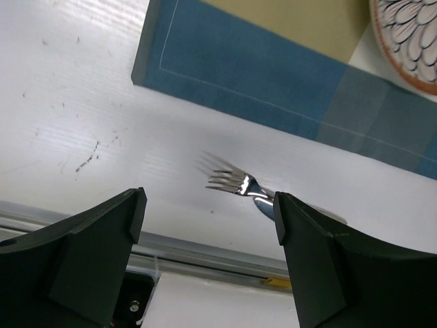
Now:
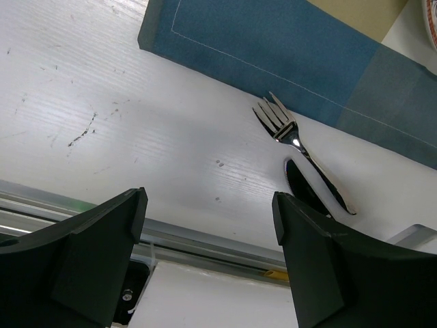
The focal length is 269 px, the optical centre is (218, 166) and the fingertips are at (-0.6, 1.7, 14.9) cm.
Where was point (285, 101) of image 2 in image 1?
[265, 120]
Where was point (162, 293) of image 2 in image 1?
[167, 303]
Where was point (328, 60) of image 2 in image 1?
[301, 82]
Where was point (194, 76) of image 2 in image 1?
[182, 104]
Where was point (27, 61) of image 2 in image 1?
[39, 101]
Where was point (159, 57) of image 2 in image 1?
[151, 90]
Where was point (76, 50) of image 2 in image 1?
[79, 90]
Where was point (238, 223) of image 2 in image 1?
[235, 234]
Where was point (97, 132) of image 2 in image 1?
[100, 157]
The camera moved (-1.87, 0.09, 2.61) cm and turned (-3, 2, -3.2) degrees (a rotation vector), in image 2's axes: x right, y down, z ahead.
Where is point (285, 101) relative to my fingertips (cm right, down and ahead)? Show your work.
Match in image 1: (265, 120)
Lens distortion: small
Corrected for the turn = (265, 120) rotated by (3, -2, 3.2) degrees = (259, 108)
Shift in x = 259 - 285 = -26 px
Pixels from centre = 259 - 218 = 41 px
Depth = (focal length * move right - pixels from centre * move ahead) / shift = (269 * (-1.87) - 41 * 2.61) / (-26) = (-503.03 - 107.01) / (-26) = -610.04 / (-26) = 23.5 cm
Right of the camera = (x - centre x) * depth / focal length = (285 - 218) * 23.5 / 269 = 5.9 cm
Down from the camera = (y - centre y) * depth / focal length = (101 - 166) * 23.5 / 269 = -5.7 cm
Offset = (right, down, depth) - fingertips = (5.9, -5.7, 23.5) - (-0.6, 1.7, 14.9) = (6.5, -7.4, 8.6) cm
Between the fingers? no
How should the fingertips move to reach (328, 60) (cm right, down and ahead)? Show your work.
Match in image 1: (301, 82)
Lens distortion: small
Corrected for the turn = (301, 82) rotated by (3, -2, 3.2) degrees = (297, 72)
Shift in x = 297 - 328 = -31 px
Pixels from centre = 297 - 218 = 79 px
Depth = (focal length * move right - pixels from centre * move ahead) / shift = (269 * (-1.87) - 79 * 2.61) / (-31) = (-503.03 - 206.19) / (-31) = -709.22 / (-31) = 22.9 cm
Right of the camera ~ 9.5 cm
Down from the camera ~ -9.1 cm
Offset = (right, down, depth) - fingertips = (9.5, -9.1, 22.9) - (-0.6, 1.7, 14.9) = (10.1, -10.8, 8.0) cm
Between the fingers? no
